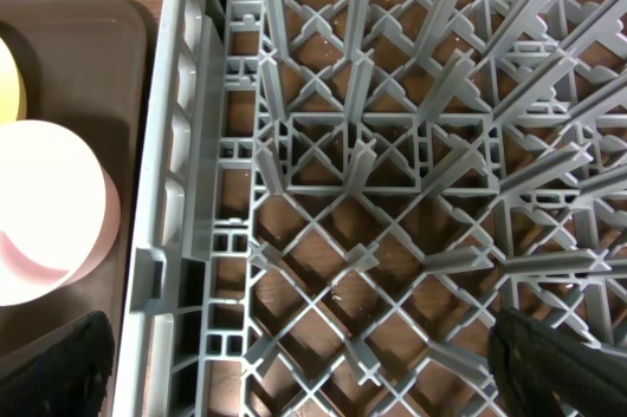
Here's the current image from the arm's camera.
Input: Does the TCP fall short of the grey dishwasher rack at column 393, row 169 after 6 in along its heading? Write 1 for yes and 0 for no.
Output: 1
Input: State whether the grey dishwasher rack at column 393, row 169 appears left or right of the gripper.
Output: right
